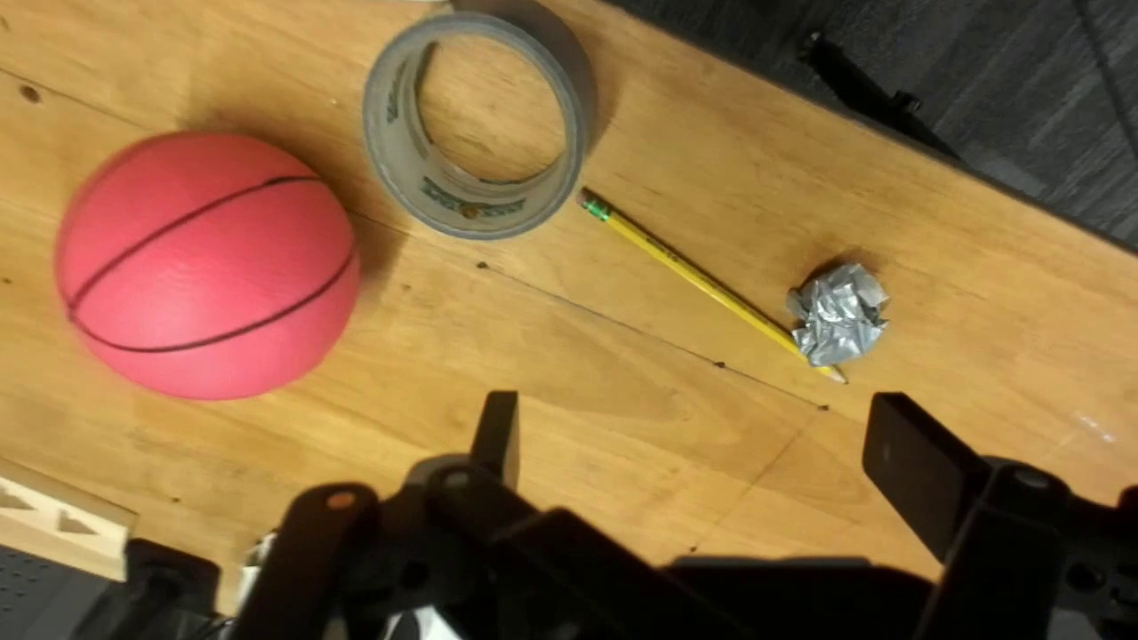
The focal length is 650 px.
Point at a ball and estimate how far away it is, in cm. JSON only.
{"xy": [207, 263], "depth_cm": 24.6}
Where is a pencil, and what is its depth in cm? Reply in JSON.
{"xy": [594, 205], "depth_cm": 31.6}
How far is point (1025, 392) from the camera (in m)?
0.36
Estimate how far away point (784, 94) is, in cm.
28.2
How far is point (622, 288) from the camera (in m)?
0.35
